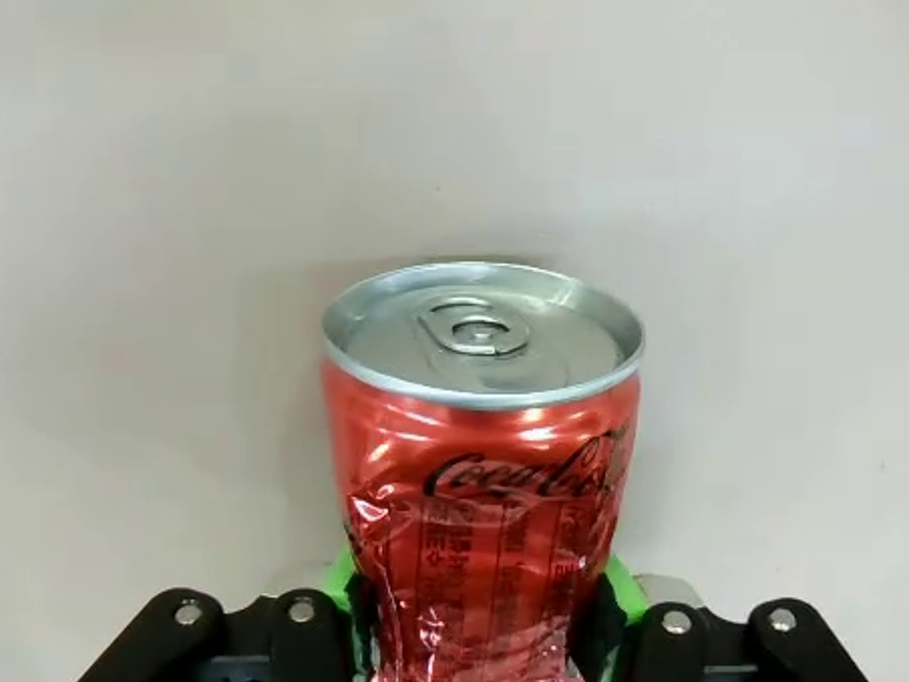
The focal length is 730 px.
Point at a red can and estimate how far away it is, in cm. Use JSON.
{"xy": [479, 503], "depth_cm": 11.1}
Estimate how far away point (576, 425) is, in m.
0.108
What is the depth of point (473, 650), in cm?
12.3
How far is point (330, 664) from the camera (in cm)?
9.5
